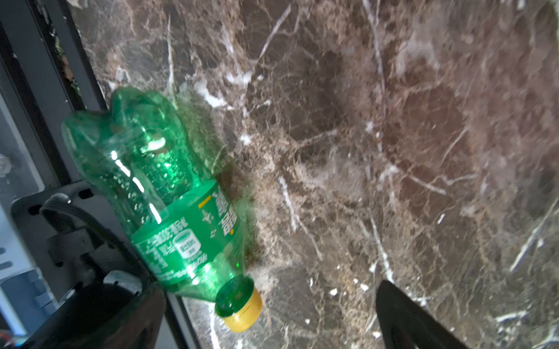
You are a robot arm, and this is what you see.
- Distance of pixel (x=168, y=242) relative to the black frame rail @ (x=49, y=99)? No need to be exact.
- approx. 133 mm
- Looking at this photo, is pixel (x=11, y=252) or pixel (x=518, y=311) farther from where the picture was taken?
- pixel (x=518, y=311)
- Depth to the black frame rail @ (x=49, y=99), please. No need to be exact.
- approx. 141 mm
